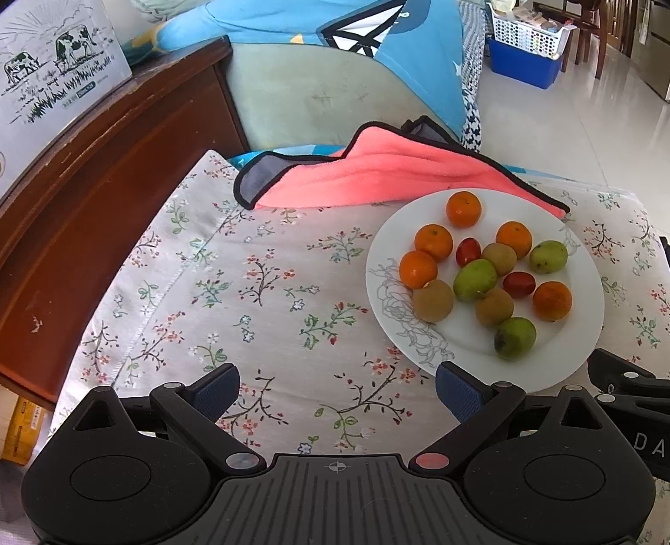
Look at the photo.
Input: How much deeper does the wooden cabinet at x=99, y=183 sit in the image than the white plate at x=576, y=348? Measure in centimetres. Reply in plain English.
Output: 7.0 cm behind.
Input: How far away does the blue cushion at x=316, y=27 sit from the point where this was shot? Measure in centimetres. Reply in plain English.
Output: I'd estimate 29.9 cm.
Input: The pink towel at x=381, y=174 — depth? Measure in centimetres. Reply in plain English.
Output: 32.5 cm, roughly.
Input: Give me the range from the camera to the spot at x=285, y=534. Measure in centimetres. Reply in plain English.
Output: That's 3.9 cm.
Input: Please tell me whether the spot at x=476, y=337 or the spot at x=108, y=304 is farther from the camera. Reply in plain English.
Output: I think the spot at x=108, y=304.
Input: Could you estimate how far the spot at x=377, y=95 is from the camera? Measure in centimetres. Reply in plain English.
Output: 35.3 cm from the camera.
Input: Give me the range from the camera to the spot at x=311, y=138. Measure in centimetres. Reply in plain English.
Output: Depth: 44.0 cm.
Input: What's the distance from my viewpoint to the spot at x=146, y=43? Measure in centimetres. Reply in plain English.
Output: Around 36.8 cm.
